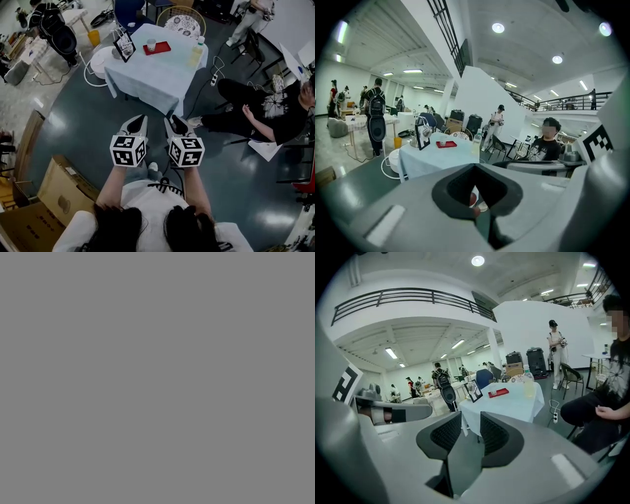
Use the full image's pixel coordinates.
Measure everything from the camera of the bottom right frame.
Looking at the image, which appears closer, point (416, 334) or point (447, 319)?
point (447, 319)

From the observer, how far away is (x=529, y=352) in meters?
2.11

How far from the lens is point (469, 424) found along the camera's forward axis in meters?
0.69

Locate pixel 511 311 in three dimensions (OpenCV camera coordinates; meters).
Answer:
(1.718, -2.856, 2.416)

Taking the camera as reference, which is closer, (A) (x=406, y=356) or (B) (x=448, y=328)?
(B) (x=448, y=328)

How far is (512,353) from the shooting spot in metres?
2.54

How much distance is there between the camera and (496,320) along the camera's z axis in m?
3.08

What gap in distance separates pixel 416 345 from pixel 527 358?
4608 mm

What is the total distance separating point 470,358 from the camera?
585.5 centimetres

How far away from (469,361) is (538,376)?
4687 mm

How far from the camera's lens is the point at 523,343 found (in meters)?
2.56

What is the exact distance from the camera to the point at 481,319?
2420 mm

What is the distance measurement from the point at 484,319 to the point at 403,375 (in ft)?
20.42

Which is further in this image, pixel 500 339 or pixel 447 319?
pixel 500 339

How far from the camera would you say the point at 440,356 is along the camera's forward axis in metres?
5.29

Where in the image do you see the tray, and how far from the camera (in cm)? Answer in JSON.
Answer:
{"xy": [498, 392], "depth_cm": 71.6}

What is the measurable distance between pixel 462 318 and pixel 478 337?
216.1cm

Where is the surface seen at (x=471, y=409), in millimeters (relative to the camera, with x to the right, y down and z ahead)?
(-1, 273, 588)
